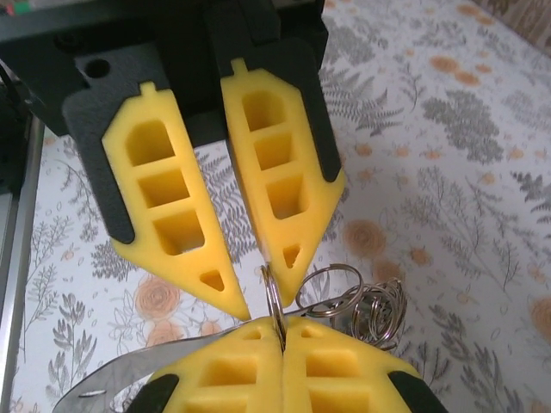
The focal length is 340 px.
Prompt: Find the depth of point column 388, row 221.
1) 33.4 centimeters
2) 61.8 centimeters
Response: 1)

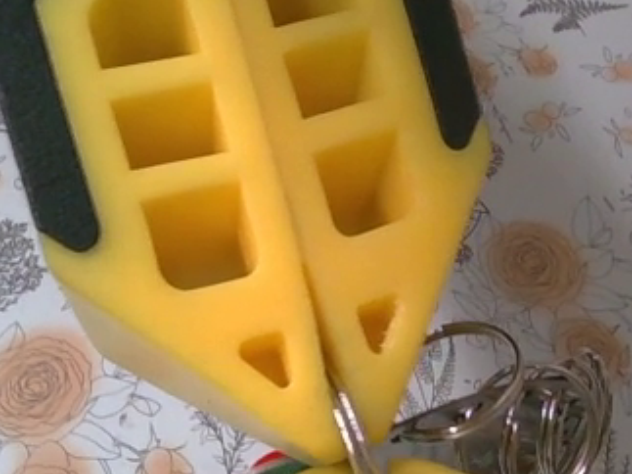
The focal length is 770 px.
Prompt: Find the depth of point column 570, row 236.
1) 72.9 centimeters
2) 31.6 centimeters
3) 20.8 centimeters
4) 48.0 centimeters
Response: 2)

